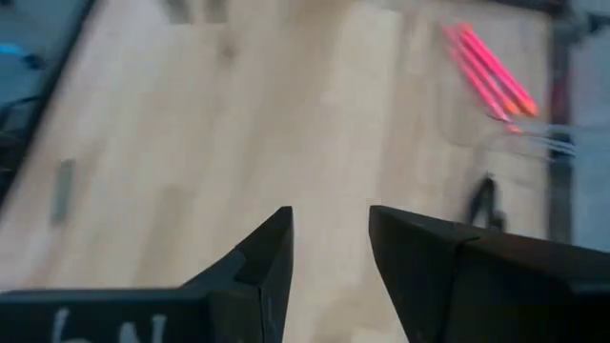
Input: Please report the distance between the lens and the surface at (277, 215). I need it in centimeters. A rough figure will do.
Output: Around 9 centimeters.
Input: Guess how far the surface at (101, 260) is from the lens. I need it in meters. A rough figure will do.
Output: Around 0.38 meters.
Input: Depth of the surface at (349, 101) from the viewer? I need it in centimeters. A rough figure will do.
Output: Around 45 centimeters.
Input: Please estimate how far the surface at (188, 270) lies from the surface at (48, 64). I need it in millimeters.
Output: Around 369 millimeters.
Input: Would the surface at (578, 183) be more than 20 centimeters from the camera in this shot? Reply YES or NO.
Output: YES.
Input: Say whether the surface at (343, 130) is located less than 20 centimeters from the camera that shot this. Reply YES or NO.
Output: NO.
